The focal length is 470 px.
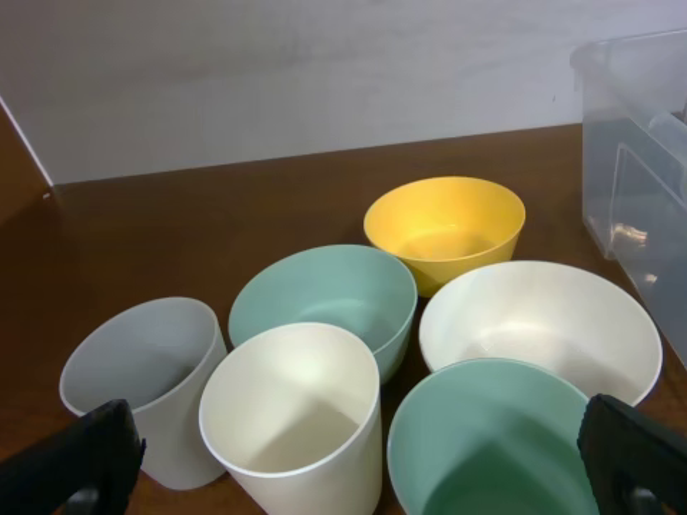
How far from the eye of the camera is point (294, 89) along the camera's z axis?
0.573 meters

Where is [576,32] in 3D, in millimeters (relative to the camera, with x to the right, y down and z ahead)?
(255, -247, 493)

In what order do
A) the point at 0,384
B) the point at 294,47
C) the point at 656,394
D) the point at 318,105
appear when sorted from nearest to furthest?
the point at 656,394, the point at 0,384, the point at 294,47, the point at 318,105

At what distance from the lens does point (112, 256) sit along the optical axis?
492mm

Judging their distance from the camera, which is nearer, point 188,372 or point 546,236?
point 188,372

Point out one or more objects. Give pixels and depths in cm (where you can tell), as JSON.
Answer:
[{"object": "container", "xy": [686, 186]}, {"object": "cream cup", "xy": [289, 415], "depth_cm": 23.5}, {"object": "teal cup", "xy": [493, 451], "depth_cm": 20.8}]

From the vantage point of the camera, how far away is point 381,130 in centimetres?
58.8

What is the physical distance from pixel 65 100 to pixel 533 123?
1.971 feet

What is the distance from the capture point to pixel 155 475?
9.46 inches

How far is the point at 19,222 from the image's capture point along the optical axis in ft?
2.007

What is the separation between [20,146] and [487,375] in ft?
2.341

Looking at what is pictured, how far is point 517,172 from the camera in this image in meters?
0.479

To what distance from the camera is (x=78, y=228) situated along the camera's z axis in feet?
1.848

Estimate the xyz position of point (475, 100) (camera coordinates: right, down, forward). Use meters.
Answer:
(0.160, -0.189, 0.552)

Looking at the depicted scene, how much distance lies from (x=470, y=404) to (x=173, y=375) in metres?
0.174

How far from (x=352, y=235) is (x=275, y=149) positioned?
9.47 inches

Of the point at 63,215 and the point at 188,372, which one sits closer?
the point at 188,372

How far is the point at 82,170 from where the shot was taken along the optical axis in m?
0.679
